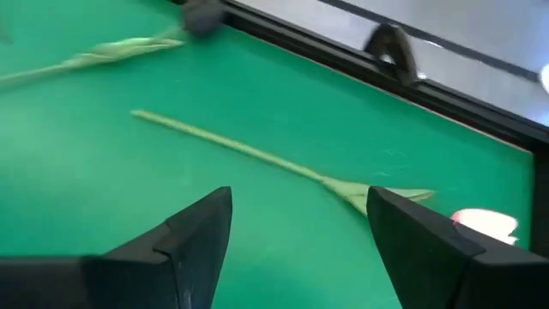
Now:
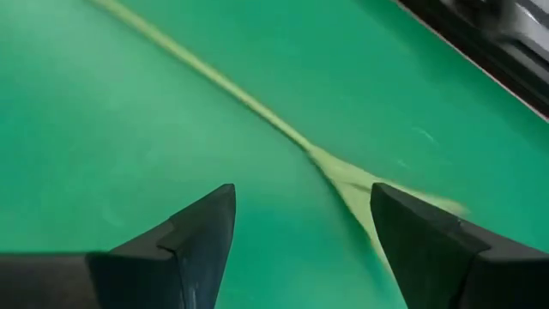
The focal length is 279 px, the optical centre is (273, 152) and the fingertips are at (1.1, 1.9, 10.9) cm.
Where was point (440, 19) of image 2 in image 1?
[374, 79]
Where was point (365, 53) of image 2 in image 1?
[335, 109]
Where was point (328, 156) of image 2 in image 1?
[336, 181]
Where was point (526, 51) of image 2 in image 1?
[434, 89]
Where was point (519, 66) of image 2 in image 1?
[434, 98]
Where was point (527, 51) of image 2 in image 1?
[434, 88]
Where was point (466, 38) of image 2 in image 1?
[394, 88]
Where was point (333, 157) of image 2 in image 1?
[340, 181]
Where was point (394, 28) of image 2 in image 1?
[347, 90]
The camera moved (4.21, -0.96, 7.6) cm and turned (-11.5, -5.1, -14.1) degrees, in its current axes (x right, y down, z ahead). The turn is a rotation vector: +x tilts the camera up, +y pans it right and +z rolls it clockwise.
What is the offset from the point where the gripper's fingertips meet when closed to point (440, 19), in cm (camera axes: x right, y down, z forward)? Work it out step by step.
In image 1: (374, 79)
Lens distortion: small, but the parallax is too slight for a reliable depth
Depth by eye ≈ 19.2 cm
Right of the camera ≈ 11.7 cm
Down from the camera ≈ -9.3 cm
Offset = (right, down, depth) − fingertips = (11.7, -9.3, 19.2) − (1.1, 1.9, 10.9) = (10.6, -11.2, 8.3) cm
Between the fingers? no
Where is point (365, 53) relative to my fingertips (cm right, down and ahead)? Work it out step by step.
In image 1: (335, 109)
Lens distortion: small, but the parallax is too slight for a reliable depth
Depth by eye ≈ 19.1 cm
Right of the camera = (x − centre x) × depth / focal length = (365 − 273) × 19.1 / 279 = 6.3 cm
Down from the camera = (y − centre y) × depth / focal length = (53 − 152) × 19.1 / 279 = -6.8 cm
Offset = (right, down, depth) − fingertips = (6.3, -6.8, 19.1) − (1.1, 1.9, 10.9) = (5.2, -8.7, 8.2) cm
Between the fingers? no
